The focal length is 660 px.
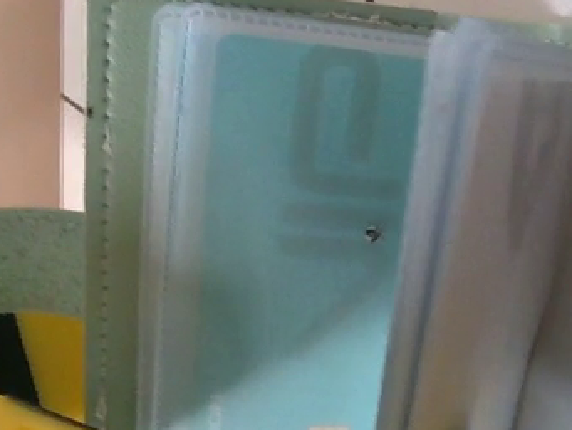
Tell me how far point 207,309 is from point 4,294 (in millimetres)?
63

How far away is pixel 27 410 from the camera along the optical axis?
0.339 feet

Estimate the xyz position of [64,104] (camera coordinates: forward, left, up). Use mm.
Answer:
(526, 168, 84)

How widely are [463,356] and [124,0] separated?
0.070 metres

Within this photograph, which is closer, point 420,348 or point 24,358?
point 420,348

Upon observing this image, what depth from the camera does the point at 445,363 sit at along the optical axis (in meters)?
0.082

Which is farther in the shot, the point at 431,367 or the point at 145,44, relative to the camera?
the point at 145,44

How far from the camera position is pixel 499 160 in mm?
79

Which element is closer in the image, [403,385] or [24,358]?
[403,385]

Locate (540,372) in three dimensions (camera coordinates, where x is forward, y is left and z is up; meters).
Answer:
(0.114, -0.046, -0.028)

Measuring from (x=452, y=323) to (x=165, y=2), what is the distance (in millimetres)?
62

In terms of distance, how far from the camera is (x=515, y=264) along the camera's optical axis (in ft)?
0.311

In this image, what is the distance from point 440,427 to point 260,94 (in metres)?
0.058

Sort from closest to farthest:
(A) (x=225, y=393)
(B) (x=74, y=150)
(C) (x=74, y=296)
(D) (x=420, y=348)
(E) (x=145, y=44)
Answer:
(D) (x=420, y=348), (E) (x=145, y=44), (A) (x=225, y=393), (C) (x=74, y=296), (B) (x=74, y=150)

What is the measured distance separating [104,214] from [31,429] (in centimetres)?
3.4

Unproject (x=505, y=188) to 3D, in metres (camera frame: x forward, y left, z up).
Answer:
(0.084, -0.029, 0.003)

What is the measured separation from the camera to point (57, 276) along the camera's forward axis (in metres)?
0.154

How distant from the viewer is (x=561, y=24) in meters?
0.114

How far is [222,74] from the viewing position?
0.106 m

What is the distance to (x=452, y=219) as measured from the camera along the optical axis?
0.074m

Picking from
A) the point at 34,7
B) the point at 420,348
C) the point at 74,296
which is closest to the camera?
the point at 420,348

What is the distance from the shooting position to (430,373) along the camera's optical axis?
0.257ft

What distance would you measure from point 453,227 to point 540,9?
0.065 metres
